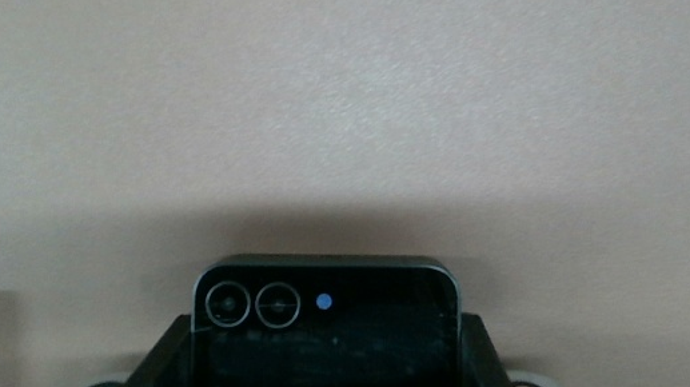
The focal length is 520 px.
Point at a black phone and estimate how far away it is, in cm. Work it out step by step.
Pixel: (327, 339)
Edges: (191, 349), (459, 349)
Apparent size = 459 - 191 = 268 px
True size ≈ 7.0 cm
Depth = focal length * true size / apparent size = 520 * 7.0 / 268 = 13.6 cm
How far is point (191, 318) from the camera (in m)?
0.136
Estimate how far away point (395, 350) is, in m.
0.135
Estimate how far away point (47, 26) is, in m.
0.156
